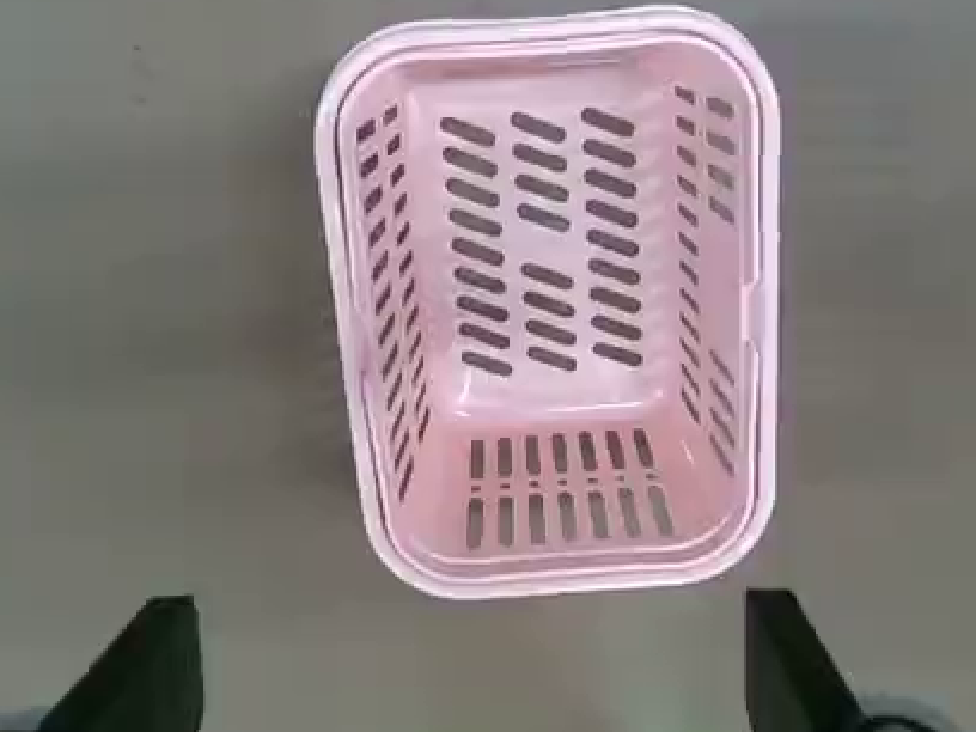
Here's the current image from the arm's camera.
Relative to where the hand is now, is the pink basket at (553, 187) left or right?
Right, I think.
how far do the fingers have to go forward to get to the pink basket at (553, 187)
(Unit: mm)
Still 410 mm.
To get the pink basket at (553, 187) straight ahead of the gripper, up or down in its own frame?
It's up in the gripper's frame.
